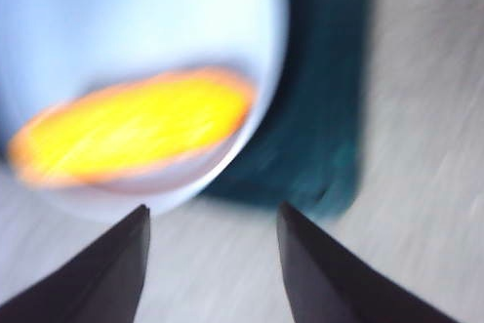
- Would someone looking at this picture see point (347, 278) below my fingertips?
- Yes.
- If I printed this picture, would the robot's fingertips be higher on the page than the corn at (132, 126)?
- No.
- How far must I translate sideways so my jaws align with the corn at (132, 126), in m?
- Maybe 0.040m left.
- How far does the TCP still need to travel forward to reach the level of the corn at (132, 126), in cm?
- About 9.5cm.
